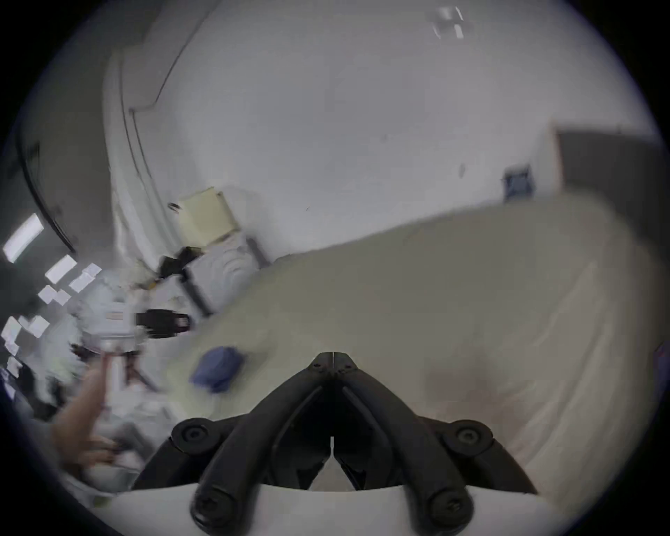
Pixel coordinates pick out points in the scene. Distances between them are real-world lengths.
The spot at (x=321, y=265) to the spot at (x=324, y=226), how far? 0.355 m.
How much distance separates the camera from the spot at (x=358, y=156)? 0.965 m.
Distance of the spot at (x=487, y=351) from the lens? 0.272 m.
